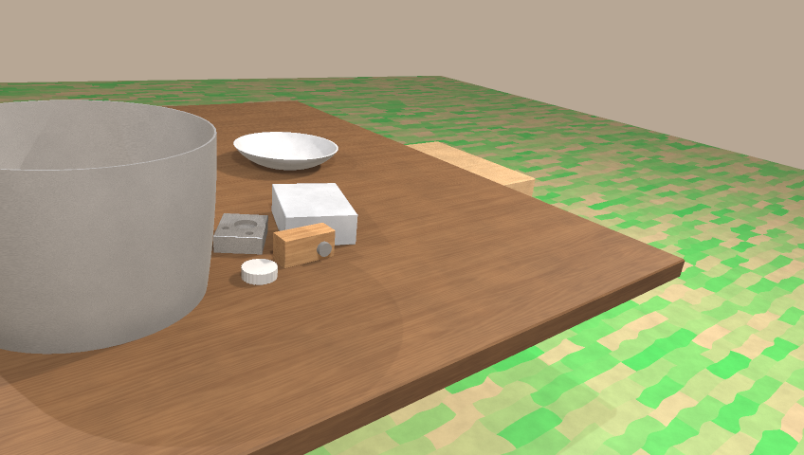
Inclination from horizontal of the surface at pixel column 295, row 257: 90 deg
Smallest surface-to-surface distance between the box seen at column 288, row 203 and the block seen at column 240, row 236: 1.4 centimetres
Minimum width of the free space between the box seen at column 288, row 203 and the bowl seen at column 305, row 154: 14.4 centimetres
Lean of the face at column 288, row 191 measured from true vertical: 90 deg
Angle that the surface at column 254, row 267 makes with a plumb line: 90 deg
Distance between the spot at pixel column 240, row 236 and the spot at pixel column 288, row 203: 8.7 centimetres
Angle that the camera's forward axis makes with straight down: 67 deg
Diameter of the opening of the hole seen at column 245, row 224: 2.9 centimetres
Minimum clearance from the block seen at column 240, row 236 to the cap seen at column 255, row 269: 3.7 centimetres
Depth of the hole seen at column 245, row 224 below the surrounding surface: 0.6 centimetres
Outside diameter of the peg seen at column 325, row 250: 1.8 centimetres
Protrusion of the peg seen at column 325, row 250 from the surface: 0.6 centimetres
